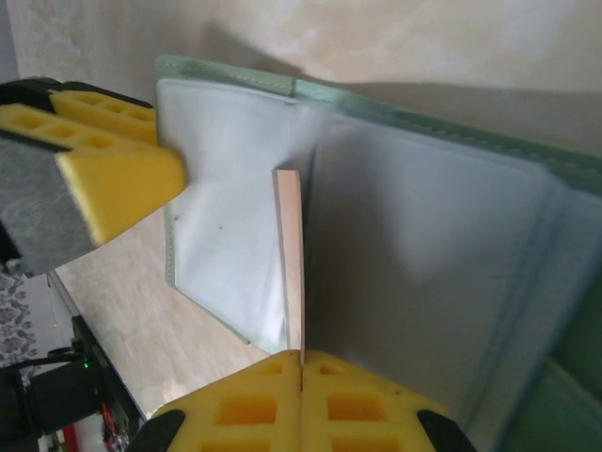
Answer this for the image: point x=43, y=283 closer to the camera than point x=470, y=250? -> no
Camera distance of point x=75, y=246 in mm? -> 130 mm
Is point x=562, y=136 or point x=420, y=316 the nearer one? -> point x=562, y=136
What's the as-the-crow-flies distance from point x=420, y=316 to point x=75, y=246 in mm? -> 117 mm
